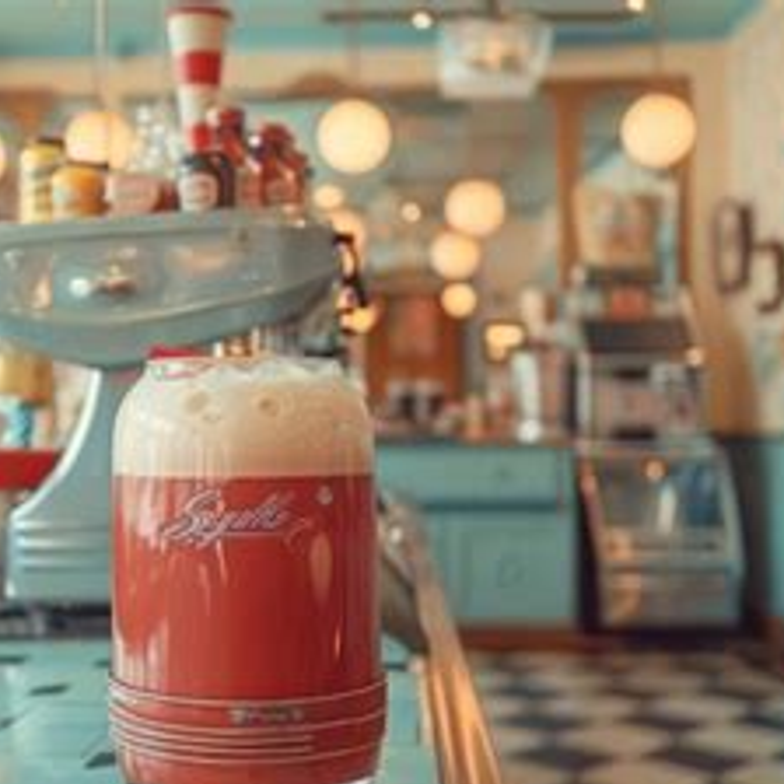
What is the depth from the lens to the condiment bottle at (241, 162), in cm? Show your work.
Edge pixels: (223, 106), (252, 207)
Actual size parallel to the image plane ≈ 11.6 cm
Apparent size = √((252 − 223)² + (207 − 106)²) = 105 px
Focal length ≈ 1330 px
Depth = focal length × actual size / apparent size = 1330 × 11.6 / 105 = 146.9 cm
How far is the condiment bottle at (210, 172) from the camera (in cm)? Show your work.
Edge pixels: (204, 121), (204, 211)
Actual size parallel to the image plane ≈ 9.3 cm
Apparent size = 211 − 121 = 90 px
Depth = focal length × actual size / apparent size = 1330 × 9.3 / 90 = 137.4 cm
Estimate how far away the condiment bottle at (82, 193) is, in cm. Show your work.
Edge pixels: (78, 161), (78, 217)
Actual size parallel to the image plane ≈ 6.2 cm
Apparent size = 217 − 161 = 56 px
Depth = focal length × actual size / apparent size = 1330 × 6.2 / 56 = 147.2 cm
